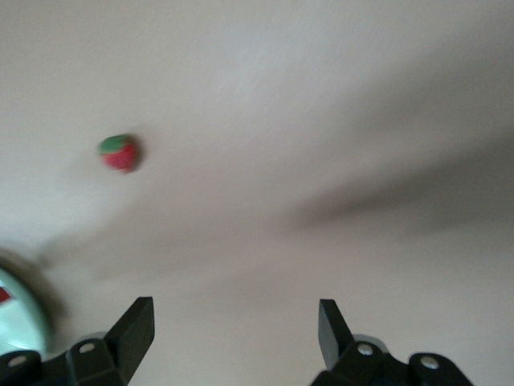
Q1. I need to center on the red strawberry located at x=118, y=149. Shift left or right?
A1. left

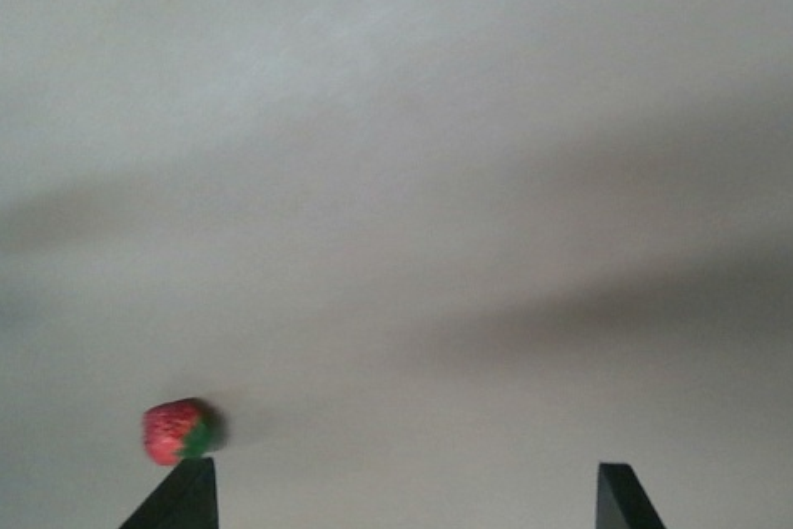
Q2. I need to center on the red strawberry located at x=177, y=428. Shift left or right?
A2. left

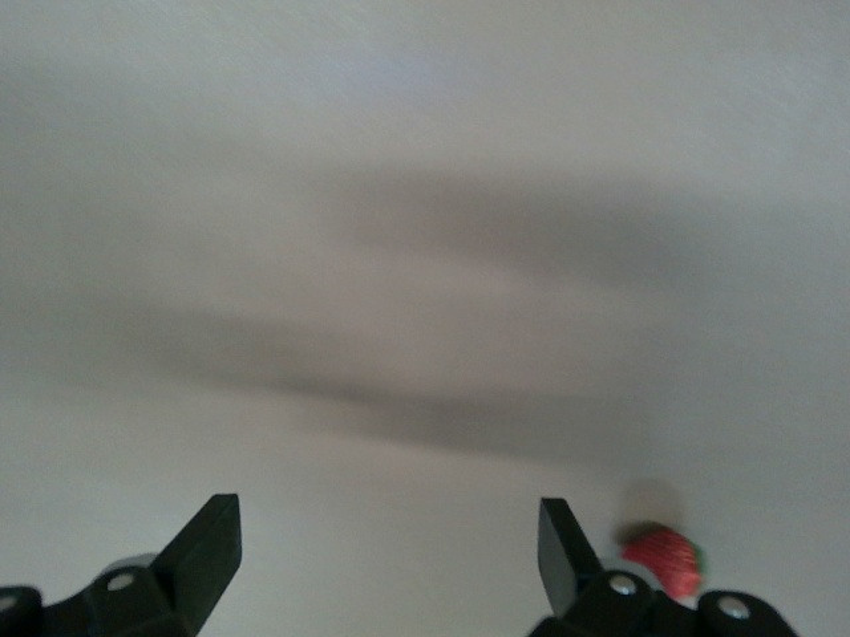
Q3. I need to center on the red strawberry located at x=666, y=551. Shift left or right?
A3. right

